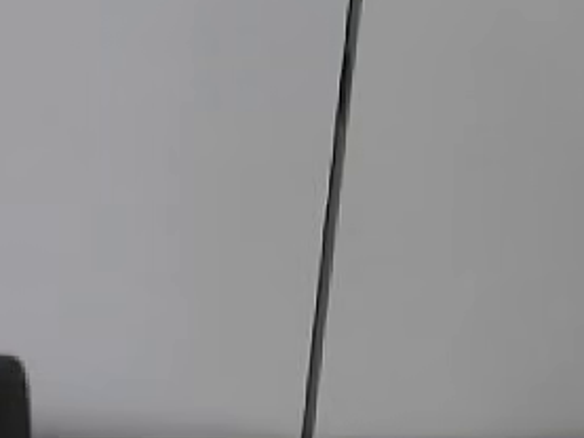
Question: Depth to the spot at (310, 51), please.
Answer: approx. 0.599 m

Question: What depth does the camera see the spot at (376, 196) at?
Answer: approx. 0.641 m

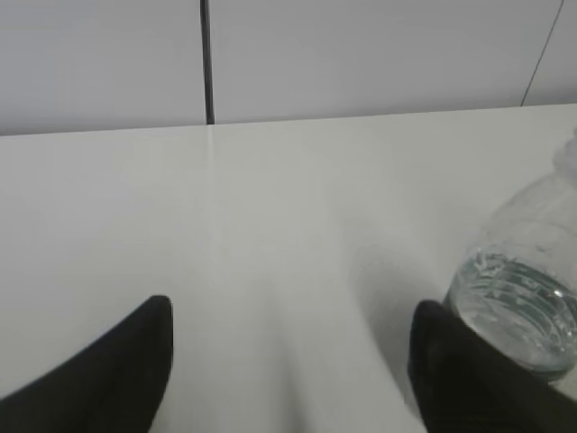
Question: Depth to the spot at (526, 14), please.
Answer: approx. 0.534 m

Question: What depth does the camera see the spot at (390, 78) at?
Answer: approx. 0.547 m

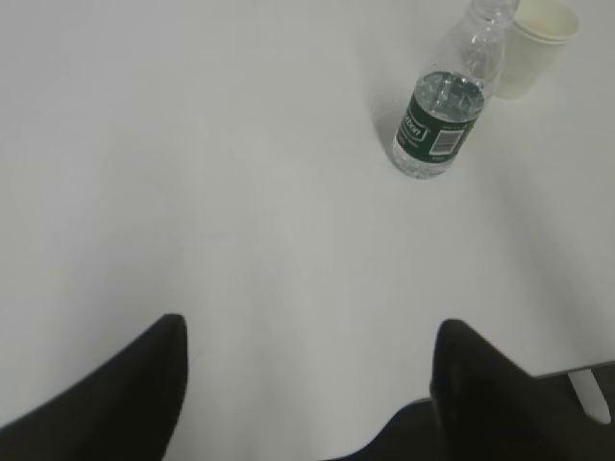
Question: Depth to the spot at (556, 84), please.
Answer: approx. 0.546 m

Question: What depth does the camera see the spot at (524, 391) at?
Answer: approx. 0.085 m

